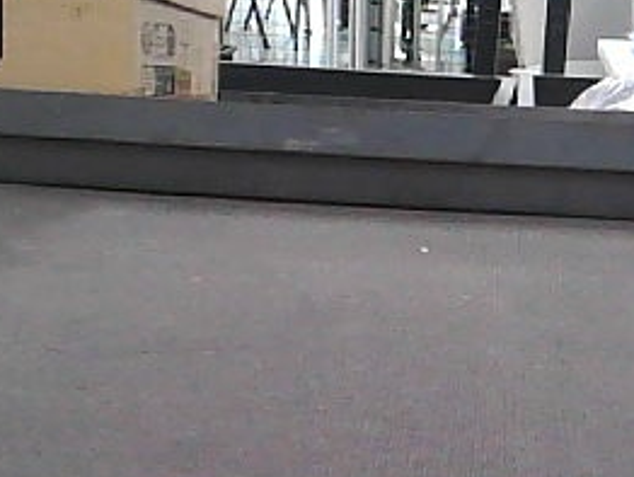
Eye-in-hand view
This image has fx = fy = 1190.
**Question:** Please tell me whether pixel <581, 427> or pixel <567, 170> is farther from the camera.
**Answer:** The more distant is pixel <567, 170>.

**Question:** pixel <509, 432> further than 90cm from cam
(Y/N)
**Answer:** N

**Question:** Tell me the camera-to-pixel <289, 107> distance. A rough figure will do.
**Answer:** It's about 93cm away.

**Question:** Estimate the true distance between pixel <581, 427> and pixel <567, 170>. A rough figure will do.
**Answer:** 37cm or so.

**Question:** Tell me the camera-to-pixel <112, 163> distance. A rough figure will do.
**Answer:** Roughly 95cm from the viewpoint.

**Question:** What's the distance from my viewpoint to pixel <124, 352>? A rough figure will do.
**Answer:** Depth: 64cm.

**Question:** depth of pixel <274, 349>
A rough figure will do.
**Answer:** 64cm or so.

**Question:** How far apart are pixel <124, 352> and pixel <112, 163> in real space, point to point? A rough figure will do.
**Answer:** About 34cm, straight-line.

